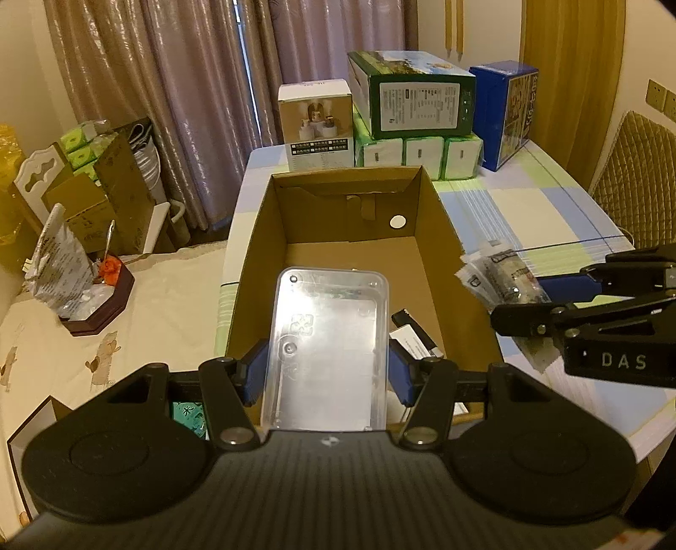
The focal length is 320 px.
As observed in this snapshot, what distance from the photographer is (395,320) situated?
0.384 meters

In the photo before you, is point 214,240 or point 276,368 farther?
point 214,240

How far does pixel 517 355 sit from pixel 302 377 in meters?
0.330

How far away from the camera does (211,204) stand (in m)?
1.735

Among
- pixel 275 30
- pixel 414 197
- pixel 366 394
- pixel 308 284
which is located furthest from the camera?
pixel 275 30

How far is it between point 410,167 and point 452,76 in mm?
233

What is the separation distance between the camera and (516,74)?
48.7 cm

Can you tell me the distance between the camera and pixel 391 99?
488mm

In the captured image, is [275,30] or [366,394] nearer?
[366,394]

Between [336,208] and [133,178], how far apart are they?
3.593 feet

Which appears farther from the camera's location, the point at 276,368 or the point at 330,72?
the point at 330,72

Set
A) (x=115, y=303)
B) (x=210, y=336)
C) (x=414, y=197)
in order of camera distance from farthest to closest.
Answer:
(x=115, y=303) > (x=210, y=336) > (x=414, y=197)

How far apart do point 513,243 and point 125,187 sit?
125.5cm

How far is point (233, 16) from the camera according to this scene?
103.5 centimetres

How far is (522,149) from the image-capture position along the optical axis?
70.3 centimetres

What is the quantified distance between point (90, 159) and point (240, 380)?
1380 millimetres

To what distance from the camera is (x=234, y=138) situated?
59.43 inches

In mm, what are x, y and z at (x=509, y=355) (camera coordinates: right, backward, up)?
(226, -341, -110)

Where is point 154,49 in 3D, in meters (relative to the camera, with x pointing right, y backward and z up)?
(-0.847, -1.068, 1.050)

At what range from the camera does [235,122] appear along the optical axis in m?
1.462

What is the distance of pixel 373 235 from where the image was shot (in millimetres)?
493

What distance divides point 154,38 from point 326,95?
1.257 metres

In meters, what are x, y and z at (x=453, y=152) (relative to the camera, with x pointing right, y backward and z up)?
(0.245, -0.563, 0.228)
